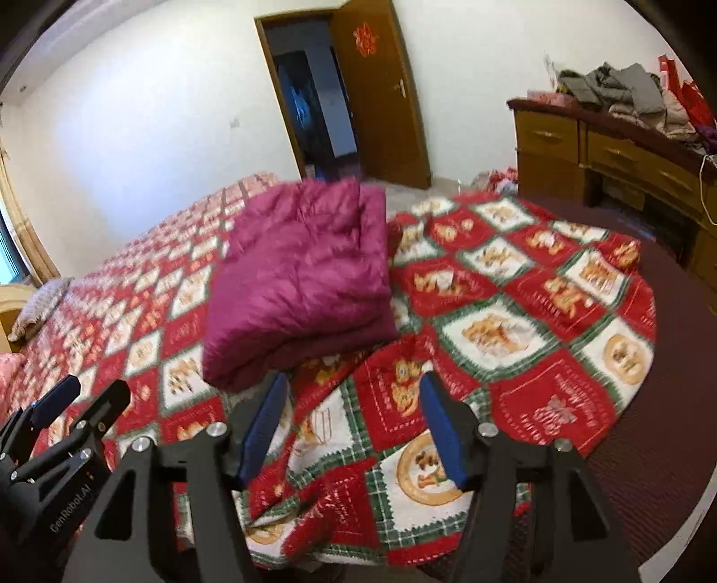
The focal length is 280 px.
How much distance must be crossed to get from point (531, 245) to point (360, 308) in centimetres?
23.7

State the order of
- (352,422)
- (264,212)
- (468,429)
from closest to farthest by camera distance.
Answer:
(468,429), (352,422), (264,212)

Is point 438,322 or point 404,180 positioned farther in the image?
point 404,180

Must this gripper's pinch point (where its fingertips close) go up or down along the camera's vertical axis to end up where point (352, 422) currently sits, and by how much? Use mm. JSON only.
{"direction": "down", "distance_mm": 49}

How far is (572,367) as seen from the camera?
16.3cm

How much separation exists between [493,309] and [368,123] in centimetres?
257.0

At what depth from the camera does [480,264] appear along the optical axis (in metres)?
0.285

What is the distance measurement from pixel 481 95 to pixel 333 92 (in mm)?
2849

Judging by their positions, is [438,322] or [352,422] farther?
[438,322]

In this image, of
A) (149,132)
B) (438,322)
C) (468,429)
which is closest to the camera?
(468,429)

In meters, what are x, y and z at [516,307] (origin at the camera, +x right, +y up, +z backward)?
(0.155, -0.001, -0.228)

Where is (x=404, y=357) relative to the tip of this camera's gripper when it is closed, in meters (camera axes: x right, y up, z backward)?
(0.043, -0.006, -0.094)

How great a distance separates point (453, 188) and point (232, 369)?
2079mm

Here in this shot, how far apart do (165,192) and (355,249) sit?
2.228m

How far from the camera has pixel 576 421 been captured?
5.03 inches

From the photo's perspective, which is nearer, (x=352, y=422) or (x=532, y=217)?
(x=352, y=422)

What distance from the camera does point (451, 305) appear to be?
0.253 m

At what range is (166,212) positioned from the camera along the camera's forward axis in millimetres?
1761

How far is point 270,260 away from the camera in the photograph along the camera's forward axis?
271 mm

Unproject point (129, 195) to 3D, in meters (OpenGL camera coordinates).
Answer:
(-1.761, 0.878, -1.511)

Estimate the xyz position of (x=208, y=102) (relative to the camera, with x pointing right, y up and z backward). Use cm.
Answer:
(-112.6, 159.2, -148.6)

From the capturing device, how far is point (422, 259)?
1.026ft

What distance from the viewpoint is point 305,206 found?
0.362 meters

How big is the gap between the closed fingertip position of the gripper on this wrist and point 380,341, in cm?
11.2

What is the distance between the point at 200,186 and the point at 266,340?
2.211 meters

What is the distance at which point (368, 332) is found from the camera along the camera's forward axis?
23.4 cm

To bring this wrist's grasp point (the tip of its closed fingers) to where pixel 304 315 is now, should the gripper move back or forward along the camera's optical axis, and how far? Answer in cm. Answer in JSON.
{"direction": "forward", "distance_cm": 8.5}
